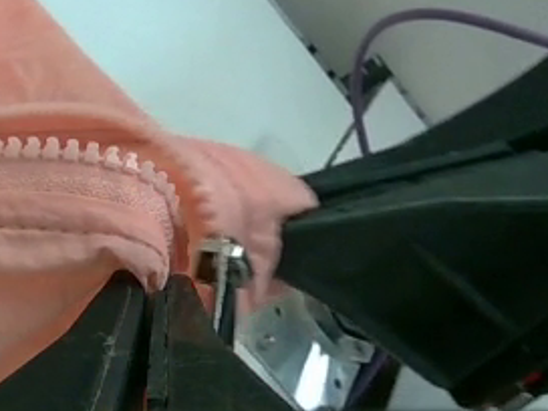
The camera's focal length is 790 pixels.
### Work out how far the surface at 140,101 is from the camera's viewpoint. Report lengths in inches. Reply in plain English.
It's roughly 19.6in from the lens.

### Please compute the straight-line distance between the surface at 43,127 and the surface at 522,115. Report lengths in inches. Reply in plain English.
Approximately 4.6in.

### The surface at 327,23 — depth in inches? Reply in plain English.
I'd estimate 31.1in.

